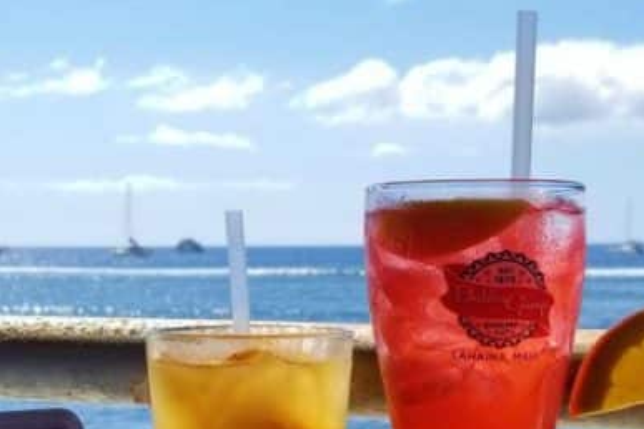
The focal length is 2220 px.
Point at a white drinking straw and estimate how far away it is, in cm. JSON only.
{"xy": [525, 92], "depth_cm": 82.8}
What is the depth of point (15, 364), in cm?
97.4
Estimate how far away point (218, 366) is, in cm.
84.3
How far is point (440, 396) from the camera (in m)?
0.820
